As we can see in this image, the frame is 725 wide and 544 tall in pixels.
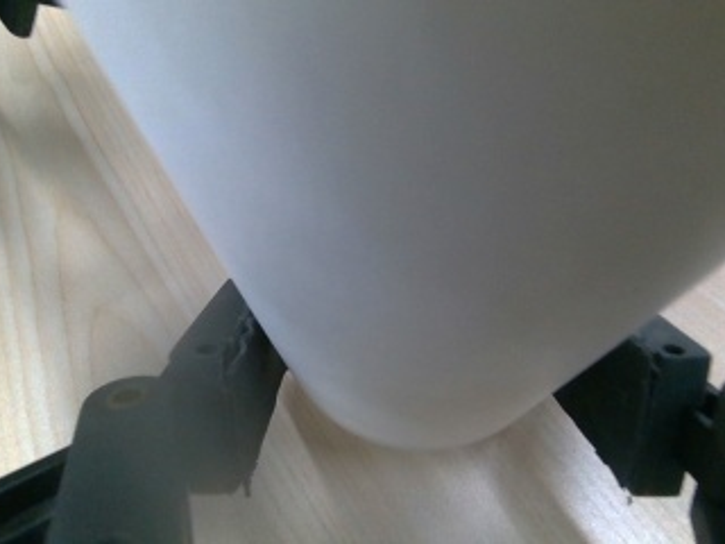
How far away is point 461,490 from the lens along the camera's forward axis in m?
0.101

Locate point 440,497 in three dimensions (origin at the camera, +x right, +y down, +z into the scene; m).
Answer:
(0.016, 0.046, 0.100)

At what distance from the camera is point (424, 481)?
10.2 centimetres

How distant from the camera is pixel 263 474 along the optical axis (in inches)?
4.07

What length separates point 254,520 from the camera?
0.099 metres

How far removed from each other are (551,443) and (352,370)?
0.198 ft

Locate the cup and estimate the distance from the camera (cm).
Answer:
(481,191), 4.2 cm

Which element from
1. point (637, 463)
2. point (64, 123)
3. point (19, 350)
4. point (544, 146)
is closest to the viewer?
point (544, 146)

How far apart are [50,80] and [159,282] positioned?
106mm

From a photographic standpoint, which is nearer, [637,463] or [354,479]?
[637,463]

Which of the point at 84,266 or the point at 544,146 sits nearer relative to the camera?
the point at 544,146

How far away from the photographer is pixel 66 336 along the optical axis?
4.80 inches

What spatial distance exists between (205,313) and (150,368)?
46mm

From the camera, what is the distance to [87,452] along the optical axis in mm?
54

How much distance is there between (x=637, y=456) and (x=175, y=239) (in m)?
0.120

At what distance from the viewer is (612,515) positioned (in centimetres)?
9.8

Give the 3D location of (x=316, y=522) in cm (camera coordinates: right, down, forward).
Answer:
(-0.9, 5.0, 9.8)

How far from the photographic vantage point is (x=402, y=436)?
92 millimetres
